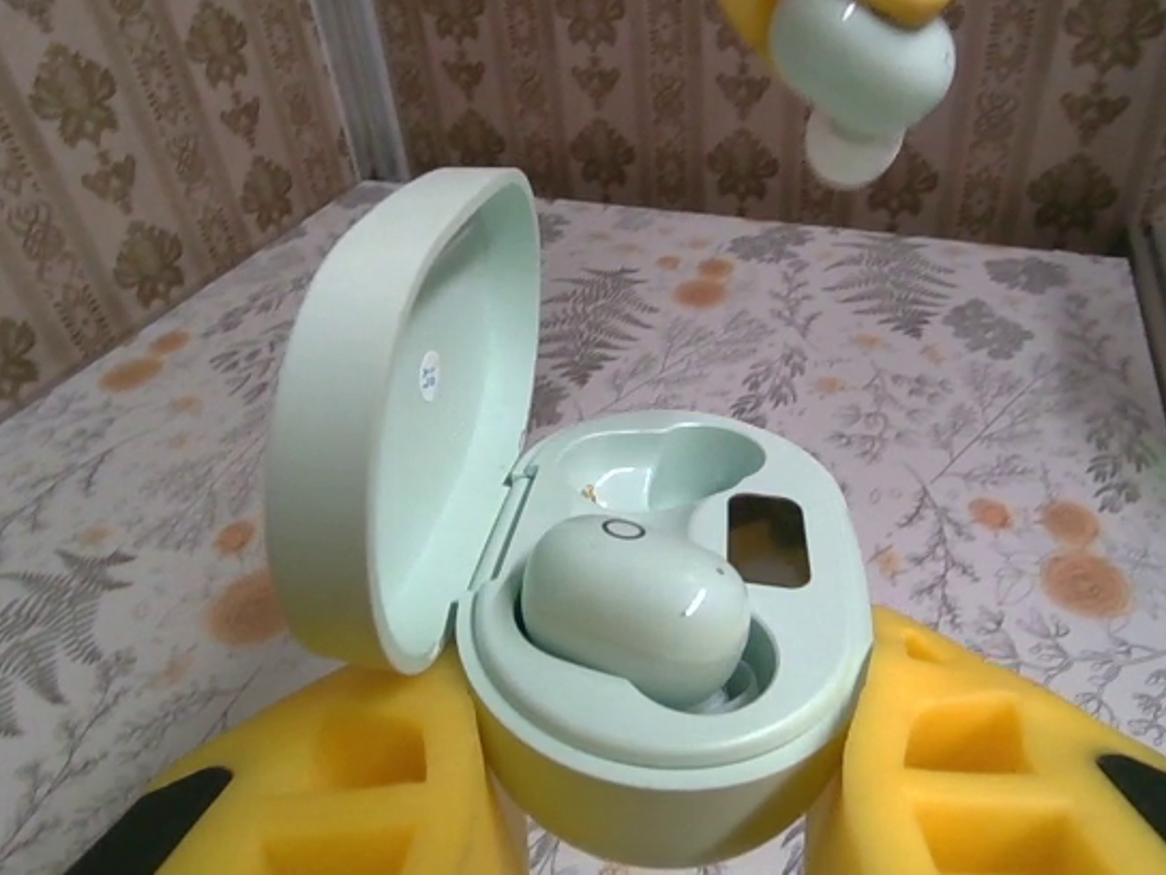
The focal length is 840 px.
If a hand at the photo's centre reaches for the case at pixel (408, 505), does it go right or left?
left
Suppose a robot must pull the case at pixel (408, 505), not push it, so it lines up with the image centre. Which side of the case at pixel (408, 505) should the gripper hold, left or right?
right
